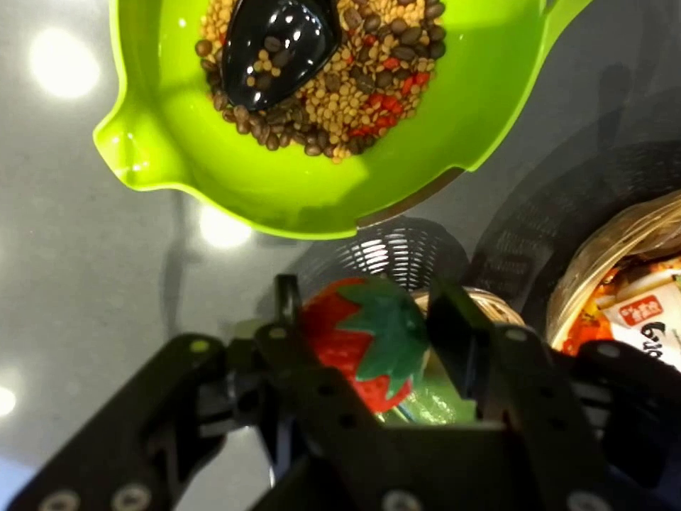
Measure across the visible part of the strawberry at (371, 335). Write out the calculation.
Real size ≈ 3.9 cm
Endpoints: (325, 289), (417, 381)
Size in the image = √((417 - 325)² + (381 - 289)²) = 130 px
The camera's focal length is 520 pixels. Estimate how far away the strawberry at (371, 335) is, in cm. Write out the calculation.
Depth = focal length · real size / size in the image = 520 · 3.9 / 130 = 15.6 cm
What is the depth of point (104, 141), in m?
0.23
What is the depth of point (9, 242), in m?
0.33
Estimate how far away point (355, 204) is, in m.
0.28
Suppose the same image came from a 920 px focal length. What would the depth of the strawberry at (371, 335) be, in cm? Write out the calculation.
Depth = focal length · real size / size in the image = 920 · 3.9 / 130 = 27.6 cm
